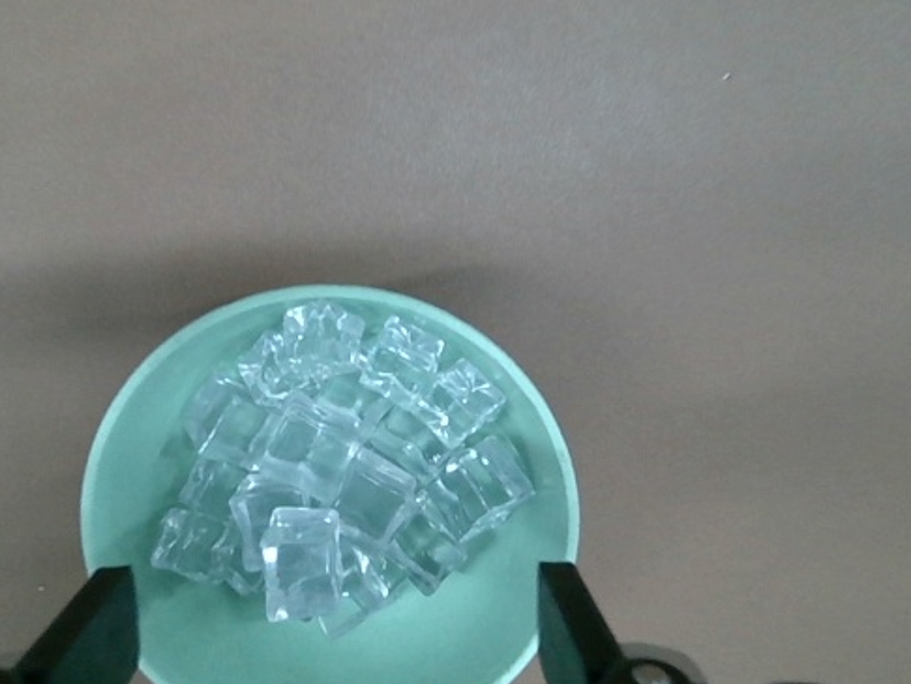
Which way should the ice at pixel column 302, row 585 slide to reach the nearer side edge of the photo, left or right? left
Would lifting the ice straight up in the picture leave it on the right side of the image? no
